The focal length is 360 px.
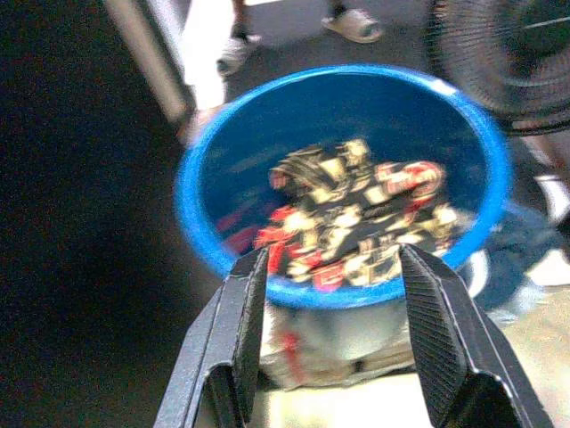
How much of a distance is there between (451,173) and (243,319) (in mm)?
404

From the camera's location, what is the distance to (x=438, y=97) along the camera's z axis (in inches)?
15.60

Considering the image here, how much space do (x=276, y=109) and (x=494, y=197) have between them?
265 millimetres

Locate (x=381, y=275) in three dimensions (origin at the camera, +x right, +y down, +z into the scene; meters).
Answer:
(0.112, 0.069, 0.434)

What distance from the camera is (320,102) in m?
0.47

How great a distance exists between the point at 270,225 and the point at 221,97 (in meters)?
0.90

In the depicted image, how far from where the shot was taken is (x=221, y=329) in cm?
7.4

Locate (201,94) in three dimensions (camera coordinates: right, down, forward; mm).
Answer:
(-312, -448, 1335)

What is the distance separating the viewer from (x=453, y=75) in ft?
1.91

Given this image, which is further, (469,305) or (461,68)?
(461,68)

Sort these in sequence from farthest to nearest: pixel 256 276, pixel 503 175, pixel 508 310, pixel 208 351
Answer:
pixel 508 310 > pixel 503 175 > pixel 256 276 > pixel 208 351

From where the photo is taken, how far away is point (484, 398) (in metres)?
0.07

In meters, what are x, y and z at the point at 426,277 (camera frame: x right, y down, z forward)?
(0.035, 0.015, 0.092)

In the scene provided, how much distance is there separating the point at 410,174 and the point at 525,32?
0.31 m

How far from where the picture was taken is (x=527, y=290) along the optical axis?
0.74 meters

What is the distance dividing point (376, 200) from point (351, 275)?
10.0cm

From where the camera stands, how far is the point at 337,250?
476 mm

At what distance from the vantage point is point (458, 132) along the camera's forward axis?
0.40 metres

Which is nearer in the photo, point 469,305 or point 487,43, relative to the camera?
point 469,305

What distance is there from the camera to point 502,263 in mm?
723

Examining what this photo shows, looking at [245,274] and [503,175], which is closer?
[245,274]

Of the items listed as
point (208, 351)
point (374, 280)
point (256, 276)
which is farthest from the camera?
point (374, 280)

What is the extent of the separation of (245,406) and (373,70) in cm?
42.7
